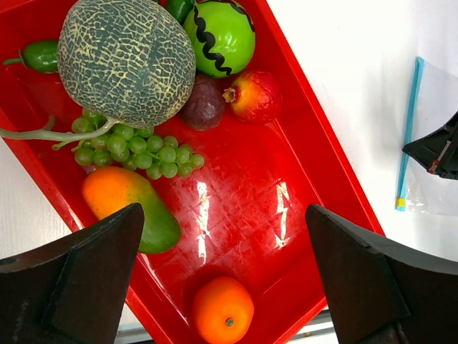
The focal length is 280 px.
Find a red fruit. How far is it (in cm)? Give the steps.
Location: (253, 94)
Endpoints: (239, 74), (271, 120)
Span in pixels = √((271 - 239)² + (120 - 74)²) = 56 px
Physical span ≈ 6.4 cm
Depth = focal length · physical span / span in pixels = 280 · 6.4 / 56 = 32.0 cm
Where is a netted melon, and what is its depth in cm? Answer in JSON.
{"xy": [126, 56], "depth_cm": 20.2}
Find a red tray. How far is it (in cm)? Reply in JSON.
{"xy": [239, 209], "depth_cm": 37.4}
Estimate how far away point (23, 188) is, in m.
0.301
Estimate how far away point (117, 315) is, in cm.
11.4
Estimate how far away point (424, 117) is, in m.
0.481
